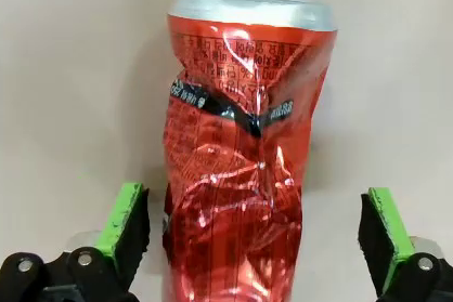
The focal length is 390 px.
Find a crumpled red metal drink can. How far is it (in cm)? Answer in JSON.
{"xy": [249, 103], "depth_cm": 10.3}
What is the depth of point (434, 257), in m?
0.094
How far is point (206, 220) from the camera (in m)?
0.111
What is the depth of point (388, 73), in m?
0.162
